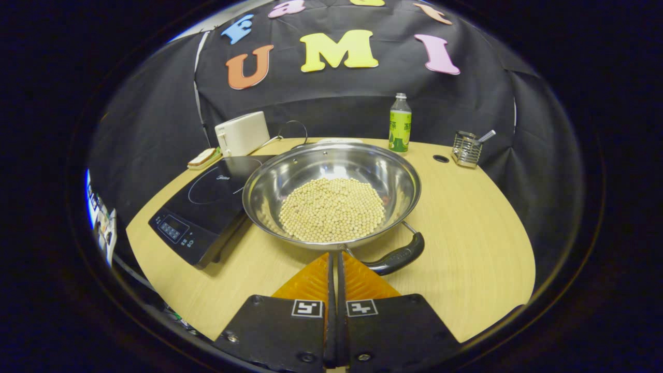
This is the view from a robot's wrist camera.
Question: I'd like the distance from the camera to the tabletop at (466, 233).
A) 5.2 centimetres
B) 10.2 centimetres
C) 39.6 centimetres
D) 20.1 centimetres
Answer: D

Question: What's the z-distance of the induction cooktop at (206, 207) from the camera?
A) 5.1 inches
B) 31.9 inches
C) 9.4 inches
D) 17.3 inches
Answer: C

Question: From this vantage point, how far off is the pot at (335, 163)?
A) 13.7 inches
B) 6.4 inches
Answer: A

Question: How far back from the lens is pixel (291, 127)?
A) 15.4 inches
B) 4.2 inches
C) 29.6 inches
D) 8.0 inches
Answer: C

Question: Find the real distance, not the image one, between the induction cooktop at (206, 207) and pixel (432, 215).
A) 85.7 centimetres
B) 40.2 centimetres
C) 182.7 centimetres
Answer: B

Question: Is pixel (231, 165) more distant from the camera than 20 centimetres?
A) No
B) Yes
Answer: B

